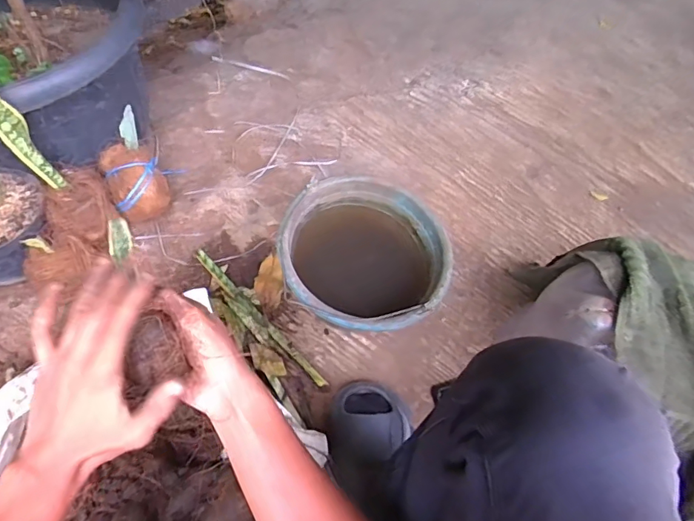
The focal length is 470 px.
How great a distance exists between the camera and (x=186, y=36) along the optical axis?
186.5cm

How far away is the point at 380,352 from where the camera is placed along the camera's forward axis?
2.546ft

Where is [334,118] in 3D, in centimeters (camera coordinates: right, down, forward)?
(-2.9, -31.1, 100.4)

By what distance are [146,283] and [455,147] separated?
2.666 feet

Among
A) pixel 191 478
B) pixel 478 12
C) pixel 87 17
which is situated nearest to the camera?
pixel 191 478

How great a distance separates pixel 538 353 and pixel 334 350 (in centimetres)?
48.6

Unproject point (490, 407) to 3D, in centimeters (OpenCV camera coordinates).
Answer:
(8.6, 8.8, 29.5)

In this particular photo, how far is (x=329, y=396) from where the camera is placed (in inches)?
28.47

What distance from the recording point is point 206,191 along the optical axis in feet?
2.85

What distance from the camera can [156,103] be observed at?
40.07 inches

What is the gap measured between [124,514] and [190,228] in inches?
17.80

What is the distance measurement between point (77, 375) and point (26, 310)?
49.5cm

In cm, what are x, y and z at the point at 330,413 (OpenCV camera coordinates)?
(-2.7, 22.9, 71.7)

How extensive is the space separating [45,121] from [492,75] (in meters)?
0.93

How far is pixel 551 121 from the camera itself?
3.442 ft

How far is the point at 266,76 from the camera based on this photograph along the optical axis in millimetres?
1056

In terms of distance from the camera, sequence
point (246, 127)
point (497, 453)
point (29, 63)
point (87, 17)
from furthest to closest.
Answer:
1. point (246, 127)
2. point (87, 17)
3. point (29, 63)
4. point (497, 453)

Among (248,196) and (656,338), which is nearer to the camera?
(656,338)

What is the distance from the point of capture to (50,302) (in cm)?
35.6

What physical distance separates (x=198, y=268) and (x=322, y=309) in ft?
0.92

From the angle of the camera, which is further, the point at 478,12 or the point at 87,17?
the point at 478,12

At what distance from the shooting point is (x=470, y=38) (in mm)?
1247
